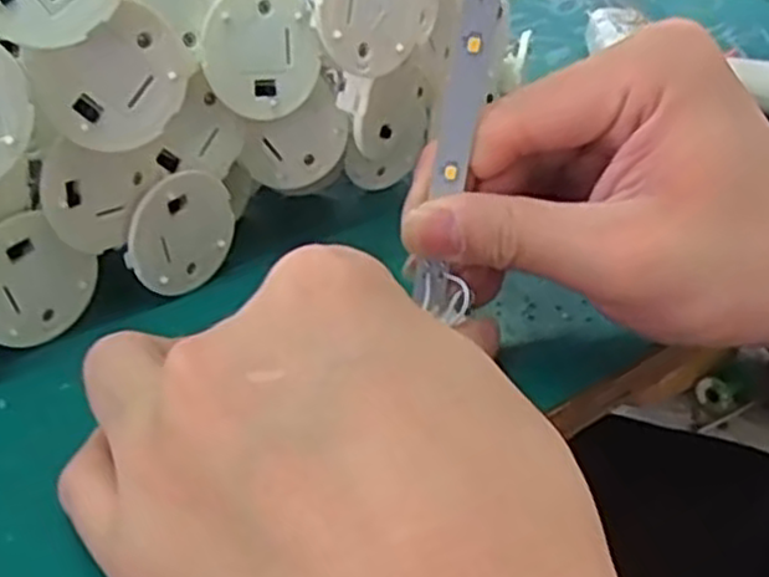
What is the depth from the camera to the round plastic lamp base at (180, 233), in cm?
26.7
